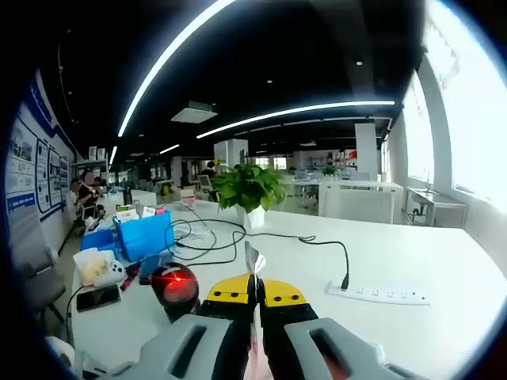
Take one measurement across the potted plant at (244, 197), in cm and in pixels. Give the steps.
True size ≈ 31.3 cm
Opposite edges: (219, 206), (282, 184)
Apparent size = √((282 - 219)² + (206 - 184)²) = 67 px
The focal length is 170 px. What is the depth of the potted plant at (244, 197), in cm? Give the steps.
Distance = focal length · true size / apparent size = 170 · 31.3 / 67 = 79.4 cm
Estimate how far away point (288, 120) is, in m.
4.565
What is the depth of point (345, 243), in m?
0.578
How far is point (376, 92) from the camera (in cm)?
241.0
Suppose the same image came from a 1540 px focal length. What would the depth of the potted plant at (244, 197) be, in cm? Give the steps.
Distance = focal length · true size / apparent size = 1540 · 31.3 / 67 = 719.4 cm
